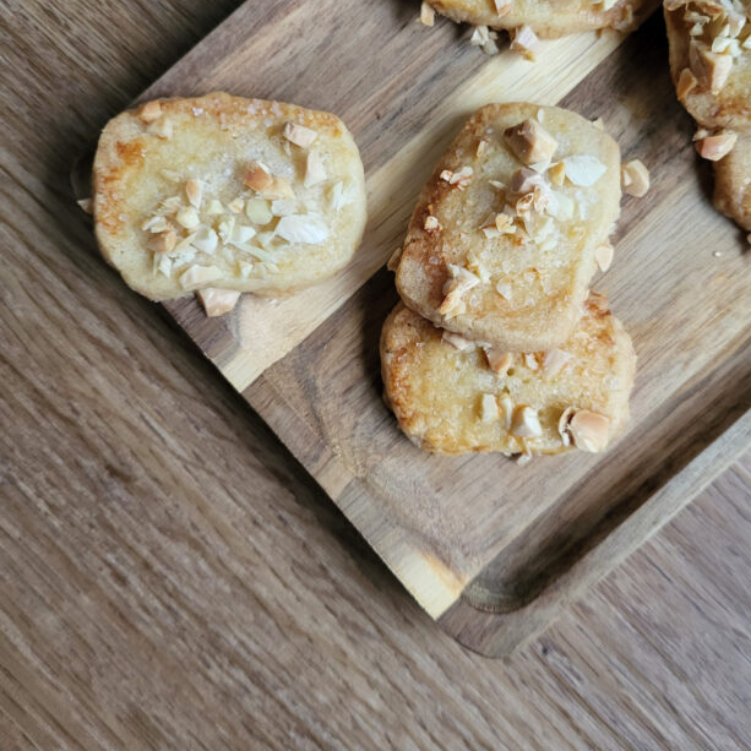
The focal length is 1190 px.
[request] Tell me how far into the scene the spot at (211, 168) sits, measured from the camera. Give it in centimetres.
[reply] 25.6cm
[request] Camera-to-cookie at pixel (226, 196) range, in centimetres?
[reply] 25.5cm
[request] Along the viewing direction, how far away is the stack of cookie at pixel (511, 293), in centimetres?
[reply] 25.2cm
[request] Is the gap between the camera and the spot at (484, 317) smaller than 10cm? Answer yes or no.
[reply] no
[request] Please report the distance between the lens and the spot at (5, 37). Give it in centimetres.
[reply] 27.7cm
